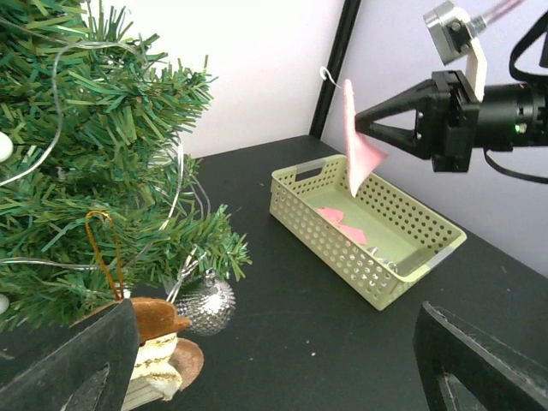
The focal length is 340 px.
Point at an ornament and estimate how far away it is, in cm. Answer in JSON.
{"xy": [208, 304], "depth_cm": 24.7}
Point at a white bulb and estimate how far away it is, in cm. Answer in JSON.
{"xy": [6, 145], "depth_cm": 14.9}
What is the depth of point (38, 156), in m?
0.179
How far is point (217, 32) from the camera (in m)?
0.651
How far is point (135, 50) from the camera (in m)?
0.190
